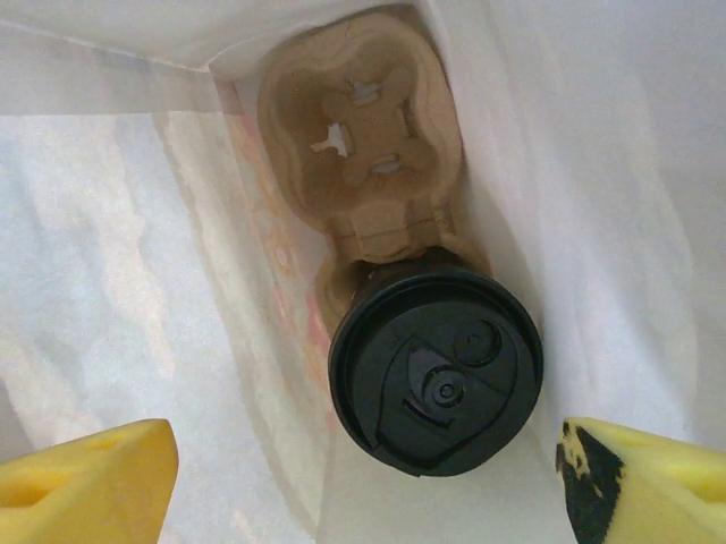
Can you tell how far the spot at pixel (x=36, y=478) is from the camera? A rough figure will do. 3 inches
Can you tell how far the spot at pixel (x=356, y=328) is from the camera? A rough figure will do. 7 inches
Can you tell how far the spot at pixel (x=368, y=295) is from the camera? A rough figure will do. 7 inches
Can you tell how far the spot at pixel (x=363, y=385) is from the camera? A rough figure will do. 7 inches
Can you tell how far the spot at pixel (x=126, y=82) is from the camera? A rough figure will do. 6 inches
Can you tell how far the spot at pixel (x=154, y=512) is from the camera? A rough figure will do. 3 inches
